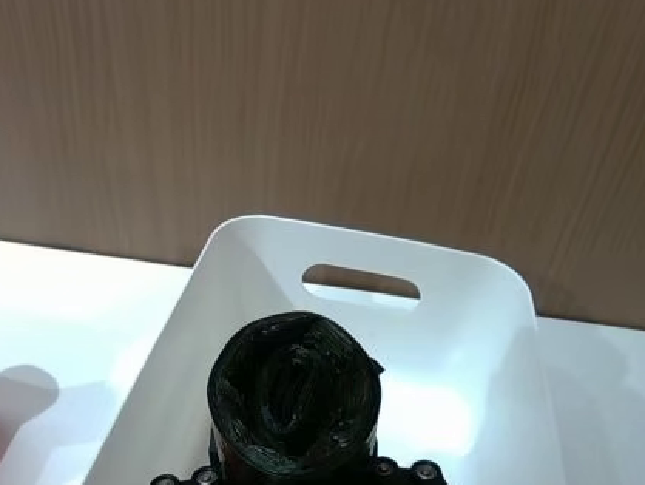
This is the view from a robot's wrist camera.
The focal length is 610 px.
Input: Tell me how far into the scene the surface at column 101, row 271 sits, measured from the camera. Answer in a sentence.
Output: From the look of it, the surface at column 101, row 271 is 51.0 centimetres from the camera.
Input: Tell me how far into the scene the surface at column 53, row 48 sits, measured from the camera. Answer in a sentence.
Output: From the look of it, the surface at column 53, row 48 is 41.3 centimetres from the camera.
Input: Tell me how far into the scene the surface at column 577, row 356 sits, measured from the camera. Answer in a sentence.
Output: From the look of it, the surface at column 577, row 356 is 49.4 centimetres from the camera.
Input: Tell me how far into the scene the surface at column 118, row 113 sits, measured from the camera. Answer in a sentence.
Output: From the look of it, the surface at column 118, row 113 is 44.1 centimetres from the camera.
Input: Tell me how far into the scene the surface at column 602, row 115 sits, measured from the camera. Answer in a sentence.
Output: From the look of it, the surface at column 602, row 115 is 41.3 centimetres from the camera.
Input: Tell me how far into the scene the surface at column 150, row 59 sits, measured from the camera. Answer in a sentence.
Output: From the look of it, the surface at column 150, row 59 is 41.3 centimetres from the camera.
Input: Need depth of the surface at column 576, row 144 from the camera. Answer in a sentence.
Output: The range from the camera to the surface at column 576, row 144 is 42.8 centimetres.
